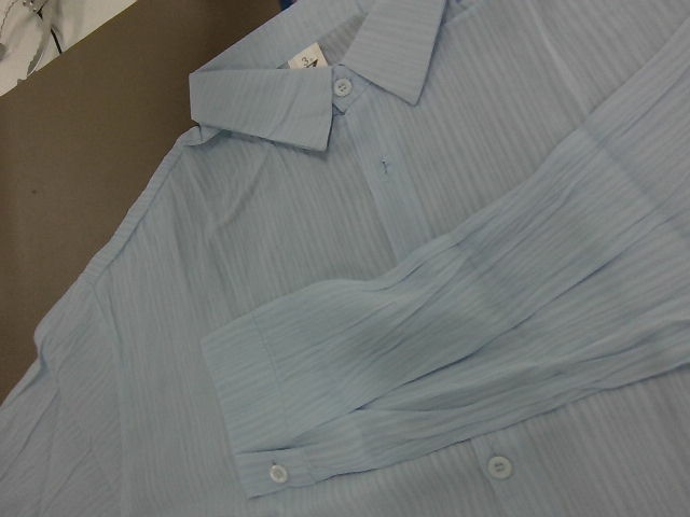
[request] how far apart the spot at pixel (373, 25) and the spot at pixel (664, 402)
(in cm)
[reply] 28.4cm
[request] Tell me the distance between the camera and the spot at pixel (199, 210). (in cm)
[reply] 37.2cm
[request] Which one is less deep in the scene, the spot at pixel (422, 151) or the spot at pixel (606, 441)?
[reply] the spot at pixel (606, 441)
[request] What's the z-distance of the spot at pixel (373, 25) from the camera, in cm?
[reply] 33.9cm
